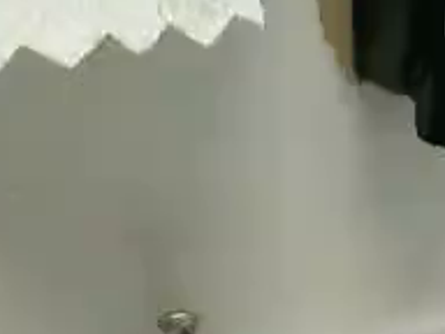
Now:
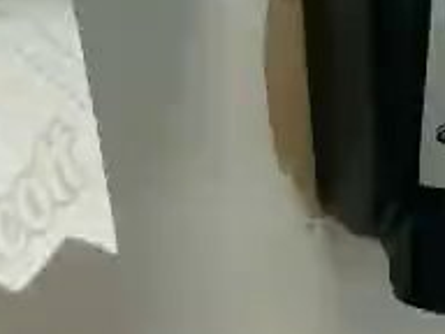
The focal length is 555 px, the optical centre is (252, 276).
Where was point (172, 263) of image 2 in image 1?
[229, 121]
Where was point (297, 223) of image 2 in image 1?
[337, 89]
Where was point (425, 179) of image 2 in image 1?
out of view
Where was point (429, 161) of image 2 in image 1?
out of view
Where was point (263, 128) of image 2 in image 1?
out of view
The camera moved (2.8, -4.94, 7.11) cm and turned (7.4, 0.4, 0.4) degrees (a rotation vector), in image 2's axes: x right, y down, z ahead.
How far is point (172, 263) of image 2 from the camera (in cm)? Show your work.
Match in image 1: (229, 121)
Lens distortion: small
Without the rotation = (229, 121) rotated by (-7.4, -0.4, -0.4) degrees = (225, 196)
Disparity in y = 196 − 263 = -67 px
Pixels from centre = 196 − 276 = -80 px
Depth = (focal length × move down − pixels from centre × move ahead) / disparity = (555 × (-4.94) − (-80) × 7.11) / (-67) = (-2741.7 − (-568.8)) / (-67) = -2172.9 / (-67) = 32.4 cm
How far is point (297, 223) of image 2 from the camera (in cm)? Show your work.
Match in image 1: (337, 89)
Lens distortion: small
Without the rotation = (337, 89) rotated by (-7.4, -0.4, -0.4) degrees = (329, 165)
Disparity in y = 165 − 223 = -58 px
Pixels from centre = 165 − 276 = -111 px
Depth = (focal length × move down − pixels from centre × move ahead) / disparity = (555 × (-4.94) − (-111) × 7.11) / (-58) = (-2741.7 − (-789.21)) / (-58) = -1952.49 / (-58) = 33.7 cm
